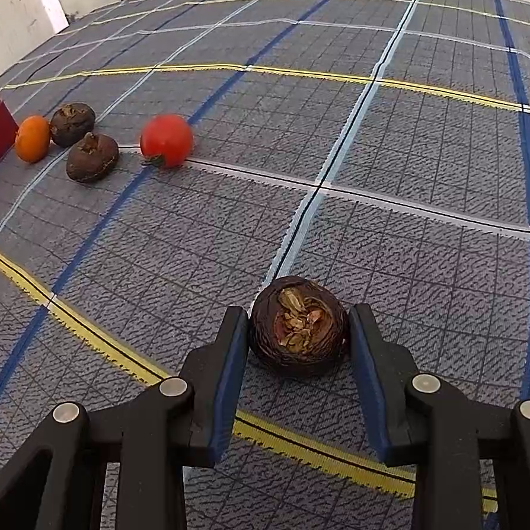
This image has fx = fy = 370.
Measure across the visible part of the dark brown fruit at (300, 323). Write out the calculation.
Real size ≈ 3.2 cm
Opposite edges: (300, 277), (300, 377)
Size in pixels = 377 - 277 = 100 px
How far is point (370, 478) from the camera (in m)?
0.091
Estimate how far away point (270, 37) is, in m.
0.310
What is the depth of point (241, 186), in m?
0.182
